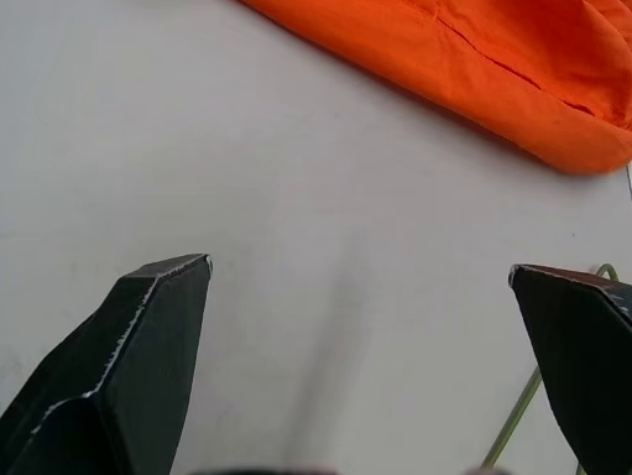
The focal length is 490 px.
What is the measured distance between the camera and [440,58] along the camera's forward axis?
0.212 meters

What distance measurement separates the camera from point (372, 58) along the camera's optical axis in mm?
202

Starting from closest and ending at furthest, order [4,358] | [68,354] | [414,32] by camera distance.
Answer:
[68,354], [4,358], [414,32]

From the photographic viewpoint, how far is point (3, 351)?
5.93 inches

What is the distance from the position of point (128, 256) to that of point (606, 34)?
0.777ft

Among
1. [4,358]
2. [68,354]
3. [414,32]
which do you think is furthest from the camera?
[414,32]

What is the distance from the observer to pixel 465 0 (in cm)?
22.1

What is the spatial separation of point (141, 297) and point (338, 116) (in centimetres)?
15.7

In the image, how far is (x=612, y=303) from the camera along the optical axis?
0.069 meters

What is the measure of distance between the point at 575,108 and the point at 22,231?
0.819 feet

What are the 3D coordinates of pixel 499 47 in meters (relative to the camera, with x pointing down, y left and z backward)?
(-0.091, -0.087, -0.230)

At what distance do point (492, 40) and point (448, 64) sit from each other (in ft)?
0.113

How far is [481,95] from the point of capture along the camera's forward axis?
21.8cm

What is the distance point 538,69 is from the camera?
0.787 ft

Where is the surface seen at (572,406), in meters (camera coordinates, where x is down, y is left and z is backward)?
(0.027, -0.041, -0.077)

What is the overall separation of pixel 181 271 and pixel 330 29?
0.470 ft

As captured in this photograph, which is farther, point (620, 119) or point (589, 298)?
point (620, 119)

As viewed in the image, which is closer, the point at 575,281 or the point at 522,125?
the point at 575,281

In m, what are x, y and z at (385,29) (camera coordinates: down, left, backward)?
(-0.087, -0.029, -0.202)

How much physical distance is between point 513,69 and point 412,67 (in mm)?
58

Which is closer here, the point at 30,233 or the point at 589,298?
the point at 589,298

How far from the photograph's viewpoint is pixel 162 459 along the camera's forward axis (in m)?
0.072

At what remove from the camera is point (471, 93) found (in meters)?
0.216
